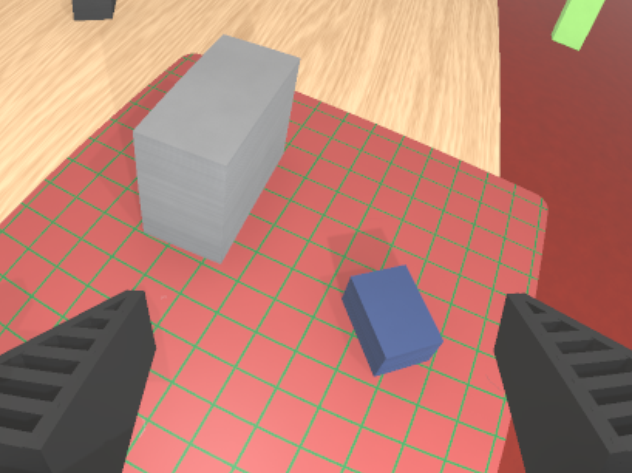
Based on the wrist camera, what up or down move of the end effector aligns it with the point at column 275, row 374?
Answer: down: 140 millimetres
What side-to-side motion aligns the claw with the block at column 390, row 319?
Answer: right: 36 millimetres
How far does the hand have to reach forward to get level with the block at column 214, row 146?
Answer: 171 millimetres
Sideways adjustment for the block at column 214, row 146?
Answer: left: 58 millimetres
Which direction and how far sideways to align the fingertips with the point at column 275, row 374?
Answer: left: 27 millimetres
